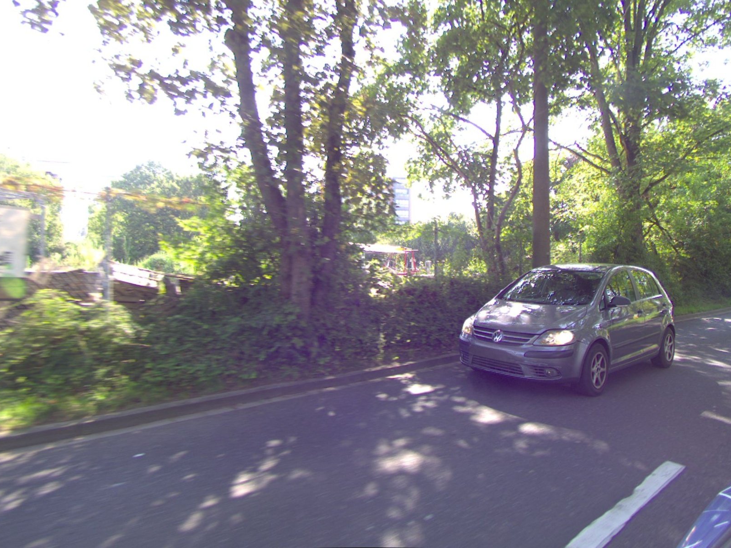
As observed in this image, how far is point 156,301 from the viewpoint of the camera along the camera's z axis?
588cm

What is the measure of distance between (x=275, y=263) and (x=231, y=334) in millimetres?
1450

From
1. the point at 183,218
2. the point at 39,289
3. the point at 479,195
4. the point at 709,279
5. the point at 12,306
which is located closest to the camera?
the point at 12,306

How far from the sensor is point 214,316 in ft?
20.3

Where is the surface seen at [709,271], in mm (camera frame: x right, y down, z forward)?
(15207, -81, 19907)

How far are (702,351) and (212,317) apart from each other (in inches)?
333

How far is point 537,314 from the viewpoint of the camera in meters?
5.57

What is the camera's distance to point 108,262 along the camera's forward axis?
5936 mm

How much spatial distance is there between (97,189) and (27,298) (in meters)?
1.33

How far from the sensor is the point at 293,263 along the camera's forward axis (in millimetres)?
6113

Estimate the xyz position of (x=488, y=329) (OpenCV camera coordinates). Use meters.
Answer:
(1.58, 0.69, 5.84)

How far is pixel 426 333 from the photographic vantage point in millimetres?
7471

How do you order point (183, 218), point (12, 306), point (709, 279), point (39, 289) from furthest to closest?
point (709, 279)
point (183, 218)
point (39, 289)
point (12, 306)

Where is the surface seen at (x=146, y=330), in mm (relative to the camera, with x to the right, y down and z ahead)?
(-2598, 644, 5406)

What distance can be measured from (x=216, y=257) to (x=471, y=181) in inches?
262

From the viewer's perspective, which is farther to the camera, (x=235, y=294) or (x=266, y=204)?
(x=235, y=294)

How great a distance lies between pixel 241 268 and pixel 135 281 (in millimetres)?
1448

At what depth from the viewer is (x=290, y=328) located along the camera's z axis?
5857mm

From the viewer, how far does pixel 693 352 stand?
810 centimetres

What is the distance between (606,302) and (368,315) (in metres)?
3.52

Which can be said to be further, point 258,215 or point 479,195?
point 479,195

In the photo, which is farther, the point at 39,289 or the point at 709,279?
the point at 709,279

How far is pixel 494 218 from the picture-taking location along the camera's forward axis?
11.5 m
